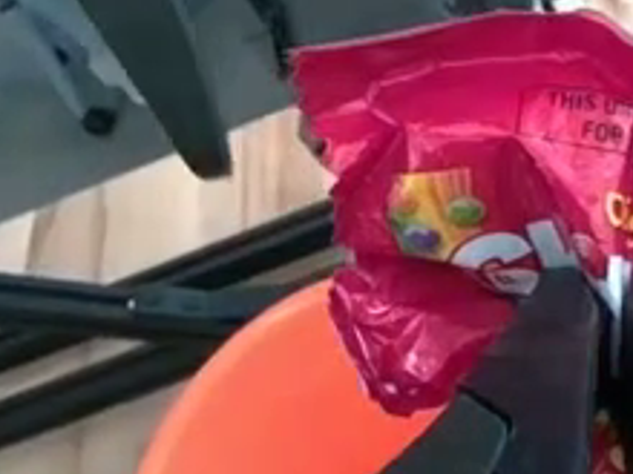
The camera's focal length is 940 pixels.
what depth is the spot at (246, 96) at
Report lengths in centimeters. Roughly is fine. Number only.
190
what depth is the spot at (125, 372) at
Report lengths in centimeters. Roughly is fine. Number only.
57
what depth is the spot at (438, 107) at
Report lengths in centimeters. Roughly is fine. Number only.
11
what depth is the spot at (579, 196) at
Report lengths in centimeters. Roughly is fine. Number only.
10
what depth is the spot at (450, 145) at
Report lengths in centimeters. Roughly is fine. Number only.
11
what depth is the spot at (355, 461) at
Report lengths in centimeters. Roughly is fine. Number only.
41
